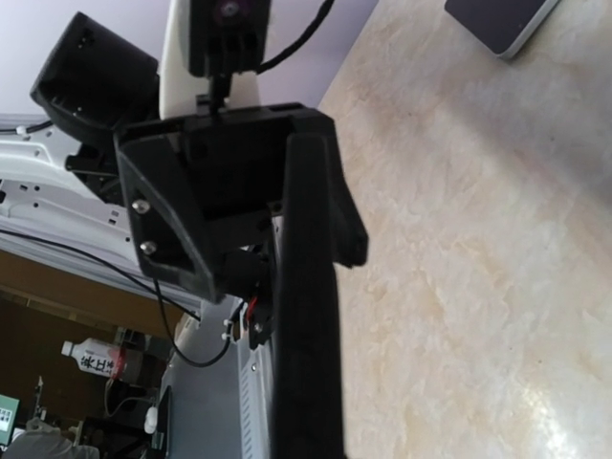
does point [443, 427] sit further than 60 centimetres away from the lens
no
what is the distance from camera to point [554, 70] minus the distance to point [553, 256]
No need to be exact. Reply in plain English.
Approximately 4 centimetres.
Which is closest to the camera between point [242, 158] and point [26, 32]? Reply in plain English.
Point [242, 158], it seems.
